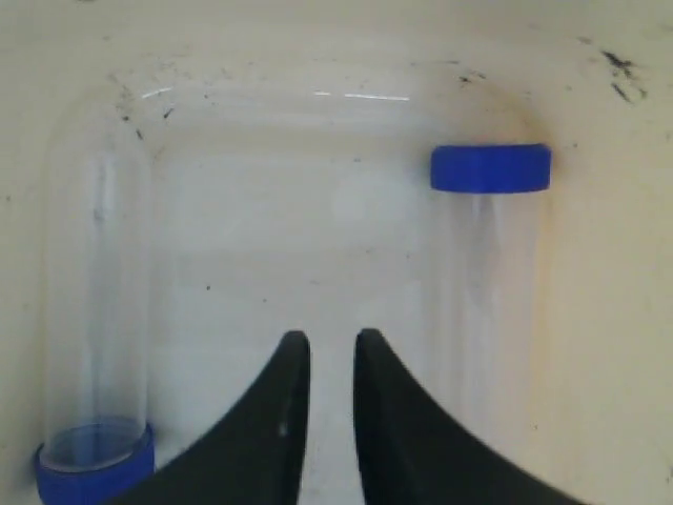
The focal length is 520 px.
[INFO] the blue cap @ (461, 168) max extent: 3 centimetres
